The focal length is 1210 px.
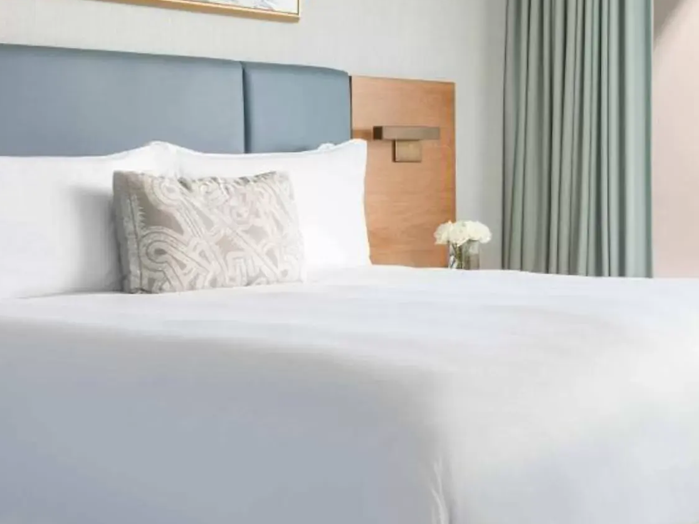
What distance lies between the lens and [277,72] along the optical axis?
14.7 ft

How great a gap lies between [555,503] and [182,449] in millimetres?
639

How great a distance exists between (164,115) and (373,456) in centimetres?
245

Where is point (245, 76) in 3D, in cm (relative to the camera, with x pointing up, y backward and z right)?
(66, -437, -36)

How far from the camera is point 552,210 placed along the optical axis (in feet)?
17.8

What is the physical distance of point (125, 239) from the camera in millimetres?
3400

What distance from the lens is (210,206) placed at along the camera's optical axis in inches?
137

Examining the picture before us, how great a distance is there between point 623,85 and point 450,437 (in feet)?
11.8

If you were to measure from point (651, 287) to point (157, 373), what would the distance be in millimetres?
1483

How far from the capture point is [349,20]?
4878 mm

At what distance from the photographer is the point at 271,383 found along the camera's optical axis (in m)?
2.11

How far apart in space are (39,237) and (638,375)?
173 centimetres

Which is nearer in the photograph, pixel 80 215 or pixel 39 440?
pixel 39 440

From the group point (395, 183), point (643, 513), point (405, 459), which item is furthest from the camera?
point (395, 183)

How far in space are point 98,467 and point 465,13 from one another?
3558 millimetres

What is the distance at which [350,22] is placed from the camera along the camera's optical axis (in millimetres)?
4881

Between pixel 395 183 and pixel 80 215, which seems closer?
pixel 80 215

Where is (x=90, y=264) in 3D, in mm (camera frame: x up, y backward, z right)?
(-2, -3419, -679)

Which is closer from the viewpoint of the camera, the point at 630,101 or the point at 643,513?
the point at 643,513

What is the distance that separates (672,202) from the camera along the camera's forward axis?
7.17 meters

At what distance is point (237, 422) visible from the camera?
2079 millimetres

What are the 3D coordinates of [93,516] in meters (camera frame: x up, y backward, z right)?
(-0.45, -2.29, -0.44)

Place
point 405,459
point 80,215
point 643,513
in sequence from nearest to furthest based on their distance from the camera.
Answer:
point 405,459
point 643,513
point 80,215
